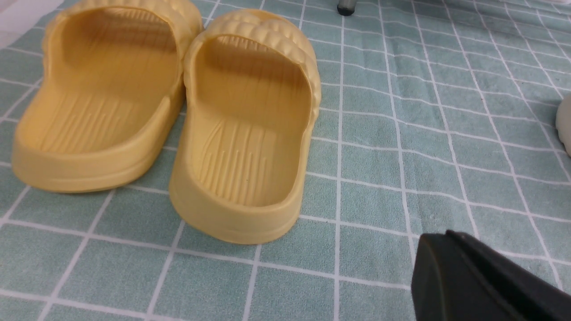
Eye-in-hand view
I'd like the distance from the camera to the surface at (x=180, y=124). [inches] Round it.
12 inches
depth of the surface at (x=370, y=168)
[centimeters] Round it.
30 centimeters
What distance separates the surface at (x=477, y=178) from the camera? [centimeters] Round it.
31 centimeters
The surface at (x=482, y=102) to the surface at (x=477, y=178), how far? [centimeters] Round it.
11 centimeters
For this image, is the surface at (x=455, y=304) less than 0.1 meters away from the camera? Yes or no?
yes
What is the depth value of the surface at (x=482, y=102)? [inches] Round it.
15 inches
